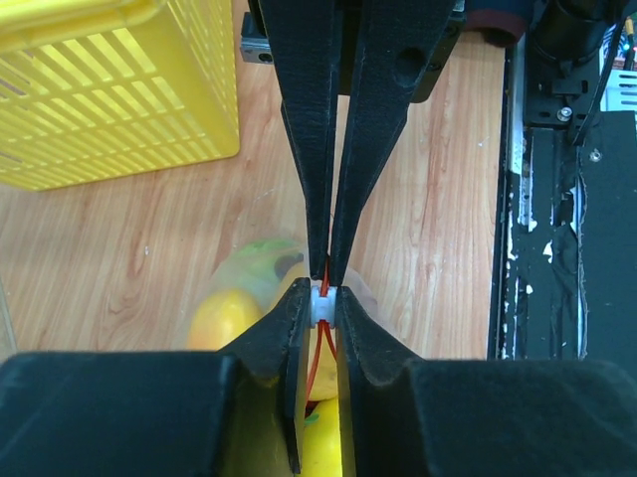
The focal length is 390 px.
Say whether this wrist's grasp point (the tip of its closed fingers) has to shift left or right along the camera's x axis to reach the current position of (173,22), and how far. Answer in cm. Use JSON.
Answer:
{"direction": "left", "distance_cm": 9.3}

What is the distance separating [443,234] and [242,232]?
0.204m

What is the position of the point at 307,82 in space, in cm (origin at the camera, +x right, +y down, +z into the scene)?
(-0.5, -4.3, 10.4)

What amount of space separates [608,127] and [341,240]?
0.389 metres

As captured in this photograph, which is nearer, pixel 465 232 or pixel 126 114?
pixel 126 114

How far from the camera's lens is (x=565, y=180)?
37.6 cm

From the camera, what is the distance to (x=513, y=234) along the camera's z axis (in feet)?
1.220

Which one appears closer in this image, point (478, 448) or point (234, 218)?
point (478, 448)

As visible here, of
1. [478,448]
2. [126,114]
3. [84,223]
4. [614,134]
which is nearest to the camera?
[478,448]

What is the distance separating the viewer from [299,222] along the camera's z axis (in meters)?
0.402

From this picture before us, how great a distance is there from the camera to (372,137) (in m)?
0.113

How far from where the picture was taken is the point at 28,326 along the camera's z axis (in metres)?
0.409

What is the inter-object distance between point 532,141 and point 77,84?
40.4 centimetres

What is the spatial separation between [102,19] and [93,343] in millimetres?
315

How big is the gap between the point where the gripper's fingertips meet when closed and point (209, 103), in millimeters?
241

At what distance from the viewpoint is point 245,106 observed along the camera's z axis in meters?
0.446

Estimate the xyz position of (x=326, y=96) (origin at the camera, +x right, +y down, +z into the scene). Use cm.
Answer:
(0.1, -4.0, 10.7)

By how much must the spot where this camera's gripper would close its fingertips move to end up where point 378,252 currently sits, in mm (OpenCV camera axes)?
(54, -8, 234)

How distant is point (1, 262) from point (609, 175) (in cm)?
64.8

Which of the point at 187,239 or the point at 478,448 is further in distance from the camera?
the point at 187,239

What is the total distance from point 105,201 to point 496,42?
471 mm

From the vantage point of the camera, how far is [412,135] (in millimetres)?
411

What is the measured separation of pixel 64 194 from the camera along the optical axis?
1.463 ft

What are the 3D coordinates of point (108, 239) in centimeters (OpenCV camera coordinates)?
(-23.7, -0.2, 42.3)

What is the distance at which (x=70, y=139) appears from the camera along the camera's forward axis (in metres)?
0.335

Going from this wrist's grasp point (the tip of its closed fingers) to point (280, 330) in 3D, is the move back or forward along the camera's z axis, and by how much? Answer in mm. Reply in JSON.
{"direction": "back", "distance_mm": 54}

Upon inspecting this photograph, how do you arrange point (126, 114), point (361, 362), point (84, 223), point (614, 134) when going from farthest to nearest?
point (84, 223), point (614, 134), point (126, 114), point (361, 362)
